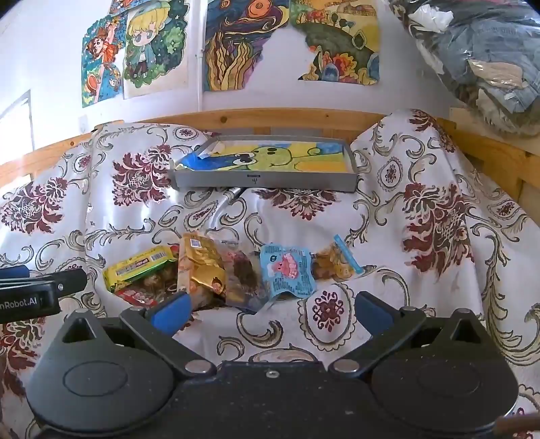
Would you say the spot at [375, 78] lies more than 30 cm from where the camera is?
Yes.

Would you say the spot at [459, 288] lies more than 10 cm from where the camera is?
Yes.

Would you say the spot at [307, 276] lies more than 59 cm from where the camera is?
No.

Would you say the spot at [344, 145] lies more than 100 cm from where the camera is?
No.

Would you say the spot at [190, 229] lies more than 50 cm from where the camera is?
No.

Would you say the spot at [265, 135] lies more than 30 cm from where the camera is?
Yes.

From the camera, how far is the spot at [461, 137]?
Estimated at 50.2 cm.

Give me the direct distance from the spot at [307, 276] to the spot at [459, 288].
About 17.7 cm, straight-line.

